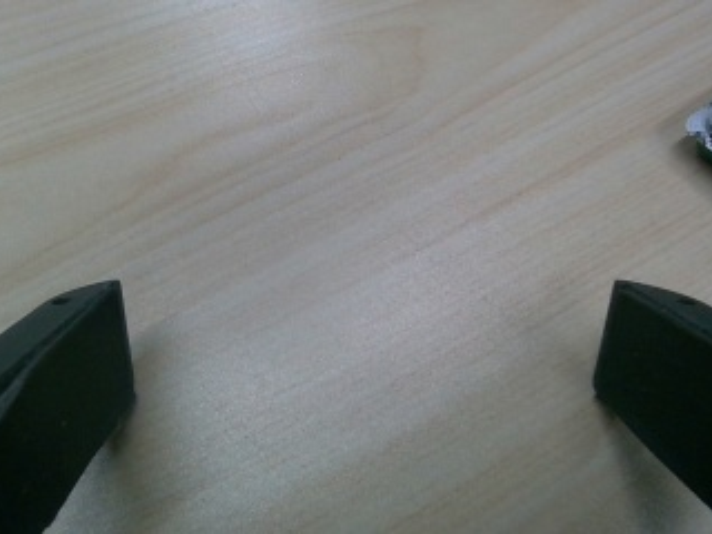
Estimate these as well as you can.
How much distance lies between pixel (x=374, y=457) and pixel (x=272, y=27), point to point?
[A] 25.9 centimetres [B] 12.4 centimetres
B
Is pixel (x=426, y=363) nearer to the camera than pixel (x=159, y=125), or the other way round?
[A] pixel (x=159, y=125) [B] pixel (x=426, y=363)
B
Pixel (x=272, y=27) or pixel (x=463, y=176), which one's closer?
[A] pixel (x=463, y=176) [B] pixel (x=272, y=27)
A
which one is more distant pixel (x=401, y=259) or pixel (x=686, y=492)
[A] pixel (x=686, y=492) [B] pixel (x=401, y=259)
B
Tell me how far it is between pixel (x=159, y=125) and pixel (x=426, y=363).
[A] 9.1 centimetres [B] 24.8 centimetres [C] 15.1 centimetres [D] 5.6 centimetres
A
What's the distance from my viewpoint to pixel (x=374, y=457)?
[A] 53.4 centimetres [B] 29.8 centimetres [C] 9.3 centimetres [D] 16.6 centimetres
C
